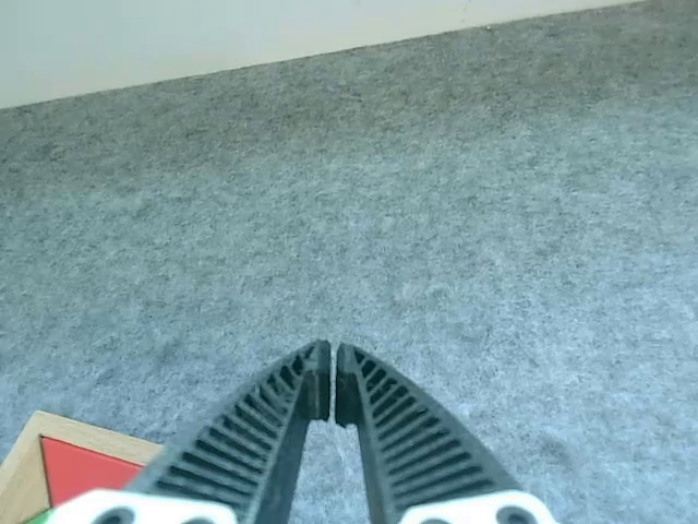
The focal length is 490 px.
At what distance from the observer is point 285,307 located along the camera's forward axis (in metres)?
0.25

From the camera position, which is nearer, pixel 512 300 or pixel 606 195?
pixel 512 300

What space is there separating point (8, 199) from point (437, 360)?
0.30 m

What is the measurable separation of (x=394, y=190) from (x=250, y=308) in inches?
4.10

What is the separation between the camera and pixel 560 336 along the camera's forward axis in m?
0.22

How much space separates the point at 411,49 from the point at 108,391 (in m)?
0.29

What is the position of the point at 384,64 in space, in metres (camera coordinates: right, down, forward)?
(0.016, -0.140, 0.350)

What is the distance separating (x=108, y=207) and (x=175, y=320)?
0.342 ft

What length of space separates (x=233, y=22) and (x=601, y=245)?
0.930 ft

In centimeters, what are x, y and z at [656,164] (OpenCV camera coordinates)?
(15.7, -5.3, 26.4)

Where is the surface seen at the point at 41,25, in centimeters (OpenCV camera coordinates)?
(-22.3, -16.5, 34.1)

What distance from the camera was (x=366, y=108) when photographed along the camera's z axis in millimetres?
325

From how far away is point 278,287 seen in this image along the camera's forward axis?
0.25m

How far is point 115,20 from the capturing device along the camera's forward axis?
342 mm

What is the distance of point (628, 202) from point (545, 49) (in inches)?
5.46

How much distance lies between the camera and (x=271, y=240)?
27.3cm

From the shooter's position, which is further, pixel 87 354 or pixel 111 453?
pixel 87 354

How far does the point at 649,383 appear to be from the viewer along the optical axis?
7.90 inches

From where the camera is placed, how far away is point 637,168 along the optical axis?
0.26 metres

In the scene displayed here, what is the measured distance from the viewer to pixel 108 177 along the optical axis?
0.32m

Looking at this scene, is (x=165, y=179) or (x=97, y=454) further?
(x=165, y=179)

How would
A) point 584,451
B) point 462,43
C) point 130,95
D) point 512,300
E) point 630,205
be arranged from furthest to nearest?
1. point 130,95
2. point 462,43
3. point 630,205
4. point 512,300
5. point 584,451

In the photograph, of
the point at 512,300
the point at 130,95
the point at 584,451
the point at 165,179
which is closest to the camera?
the point at 584,451
